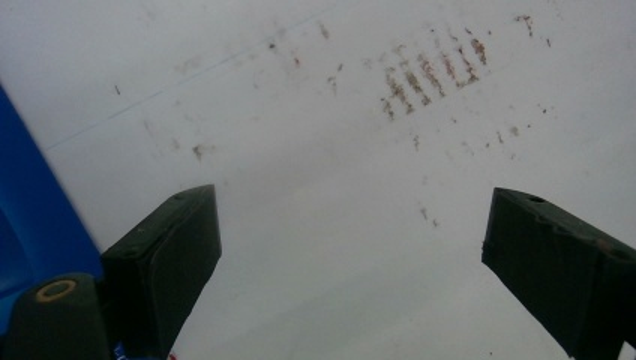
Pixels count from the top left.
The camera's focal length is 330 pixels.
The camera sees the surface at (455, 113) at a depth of 20 centimetres.
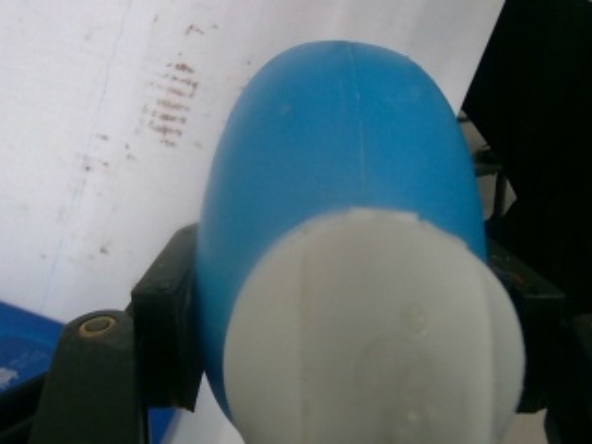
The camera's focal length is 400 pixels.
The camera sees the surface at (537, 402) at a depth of 7 centimetres.
